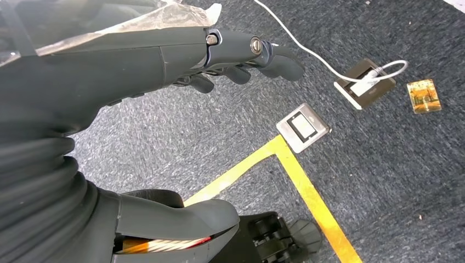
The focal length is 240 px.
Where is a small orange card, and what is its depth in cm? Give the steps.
Pixel: (423, 96)
Endpoints: (419, 80), (428, 112)
Apparent size = sqrt((428 - 419)^2 + (112 - 80)^2) = 33 px
Actual size: about 9.0 cm
Distance from the camera = focal length * actual size / apparent size = 240 * 9.0 / 33 = 65.5 cm
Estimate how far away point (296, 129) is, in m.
0.725
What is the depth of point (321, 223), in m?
0.618
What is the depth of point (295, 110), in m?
0.748
